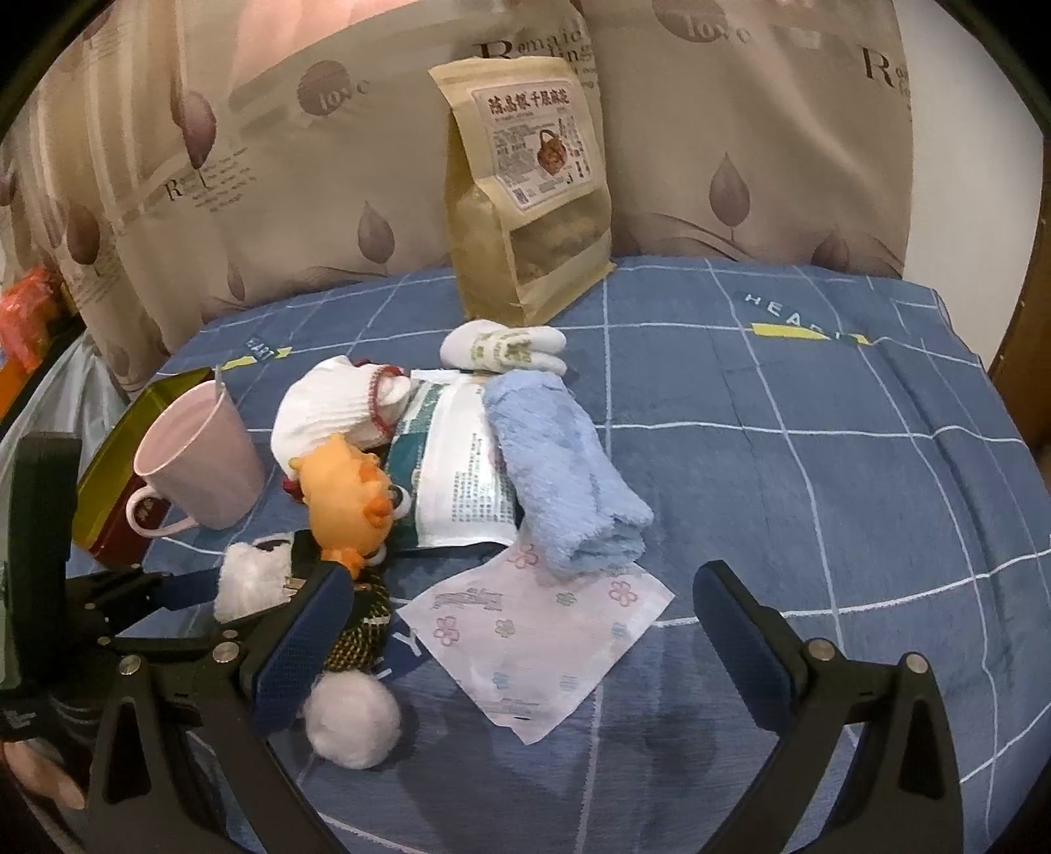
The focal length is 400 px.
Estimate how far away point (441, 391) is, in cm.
24.6
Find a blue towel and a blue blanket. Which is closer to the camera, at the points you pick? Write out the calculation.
Blue towel: at (564, 473), depth: about 16.7 cm
Blue blanket: at (755, 460), depth: about 21.6 cm
Compare the depths: 16.7 < 21.6
Closer to the camera: blue towel
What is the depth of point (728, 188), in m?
0.349
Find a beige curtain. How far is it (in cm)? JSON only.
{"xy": [295, 196], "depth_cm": 40.8}
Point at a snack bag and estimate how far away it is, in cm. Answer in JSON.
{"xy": [525, 191], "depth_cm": 28.0}
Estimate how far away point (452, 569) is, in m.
0.200
